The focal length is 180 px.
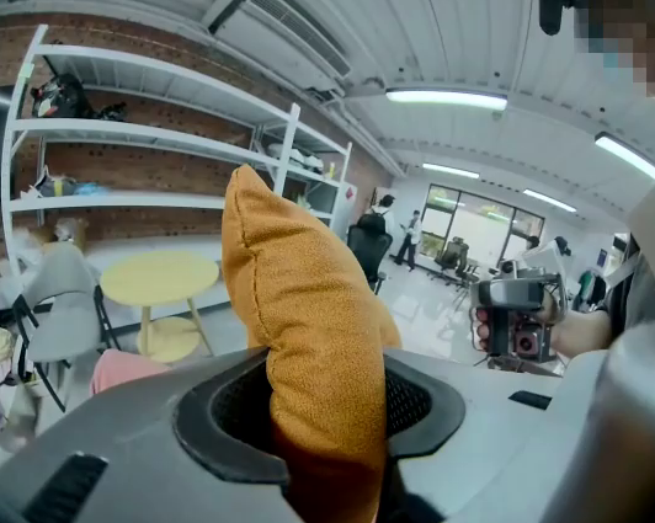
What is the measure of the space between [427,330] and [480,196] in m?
4.55

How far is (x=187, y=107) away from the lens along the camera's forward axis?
1137mm

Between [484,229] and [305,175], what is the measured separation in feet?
17.58

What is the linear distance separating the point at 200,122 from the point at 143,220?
1087mm

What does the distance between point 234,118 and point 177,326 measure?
1972 mm

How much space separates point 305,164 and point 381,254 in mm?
1323

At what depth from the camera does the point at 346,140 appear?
124.00 inches

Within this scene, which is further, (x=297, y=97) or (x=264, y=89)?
(x=297, y=97)

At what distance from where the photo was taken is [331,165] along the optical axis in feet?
7.44

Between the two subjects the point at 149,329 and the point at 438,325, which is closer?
the point at 149,329

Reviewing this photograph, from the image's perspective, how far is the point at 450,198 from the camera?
484.2 centimetres

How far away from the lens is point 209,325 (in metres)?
1.43

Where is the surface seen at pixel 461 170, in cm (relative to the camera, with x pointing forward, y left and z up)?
(305.3, -265.9, 176.8)

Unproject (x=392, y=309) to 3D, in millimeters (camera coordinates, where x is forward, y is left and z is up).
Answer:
(2645, -950, -705)

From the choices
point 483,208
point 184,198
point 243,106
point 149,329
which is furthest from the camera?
point 483,208

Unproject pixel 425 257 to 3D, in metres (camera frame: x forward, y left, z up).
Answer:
(5.291, -2.931, 0.099)

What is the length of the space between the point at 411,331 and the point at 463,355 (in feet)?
2.29

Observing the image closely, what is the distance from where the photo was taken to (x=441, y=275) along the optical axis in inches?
193.47

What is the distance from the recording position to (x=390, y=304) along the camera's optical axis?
2793 millimetres

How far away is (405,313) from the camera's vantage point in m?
2.61

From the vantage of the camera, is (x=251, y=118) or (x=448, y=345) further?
(x=448, y=345)

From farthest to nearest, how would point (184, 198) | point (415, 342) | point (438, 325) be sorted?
1. point (438, 325)
2. point (415, 342)
3. point (184, 198)

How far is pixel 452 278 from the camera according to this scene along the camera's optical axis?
4.74 metres
